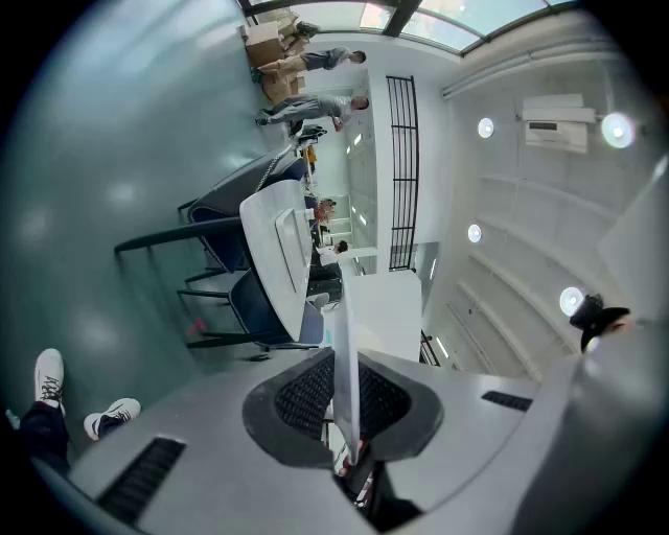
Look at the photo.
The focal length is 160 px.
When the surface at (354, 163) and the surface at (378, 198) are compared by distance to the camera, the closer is the surface at (378, 198).
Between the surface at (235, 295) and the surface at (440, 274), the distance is six hundred twenty centimetres.
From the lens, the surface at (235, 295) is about seventy-one centimetres away.
